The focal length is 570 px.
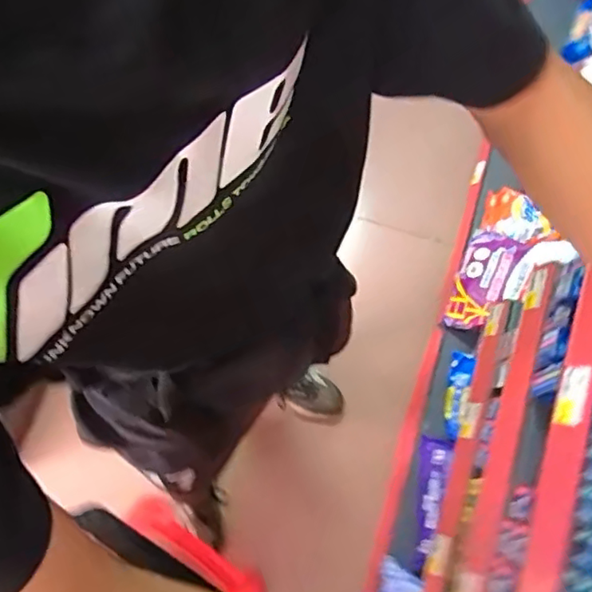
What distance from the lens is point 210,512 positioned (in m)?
1.321

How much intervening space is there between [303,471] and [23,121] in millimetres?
1223

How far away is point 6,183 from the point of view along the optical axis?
20.9 centimetres

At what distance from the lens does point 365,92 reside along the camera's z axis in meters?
0.349

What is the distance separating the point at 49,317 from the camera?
258 millimetres

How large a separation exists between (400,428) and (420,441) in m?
0.062

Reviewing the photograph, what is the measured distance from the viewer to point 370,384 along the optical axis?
53.85 inches

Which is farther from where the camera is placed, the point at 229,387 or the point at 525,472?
the point at 525,472

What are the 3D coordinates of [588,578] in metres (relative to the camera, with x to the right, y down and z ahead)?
(0.257, 0.247, 0.500)

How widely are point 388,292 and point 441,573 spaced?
67.8cm

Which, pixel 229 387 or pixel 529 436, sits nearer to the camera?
pixel 229 387

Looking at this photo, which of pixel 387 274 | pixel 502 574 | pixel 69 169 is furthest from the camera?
pixel 387 274

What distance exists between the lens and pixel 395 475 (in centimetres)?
125.8

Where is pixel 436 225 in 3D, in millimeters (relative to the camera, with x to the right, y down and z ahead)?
(366, -184, 1490)

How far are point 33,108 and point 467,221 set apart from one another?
52.00 inches

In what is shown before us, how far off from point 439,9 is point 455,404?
3.414ft

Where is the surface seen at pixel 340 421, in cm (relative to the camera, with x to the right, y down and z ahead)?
(10.5, 29.9, 135.5)

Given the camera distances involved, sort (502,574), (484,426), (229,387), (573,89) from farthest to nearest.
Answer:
(484,426) → (502,574) → (229,387) → (573,89)

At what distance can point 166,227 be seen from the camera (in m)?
0.285

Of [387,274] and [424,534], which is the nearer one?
[424,534]

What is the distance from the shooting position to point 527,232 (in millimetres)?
1316

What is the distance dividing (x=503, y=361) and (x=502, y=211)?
0.531 meters

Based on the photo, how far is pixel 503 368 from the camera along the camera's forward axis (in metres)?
0.948
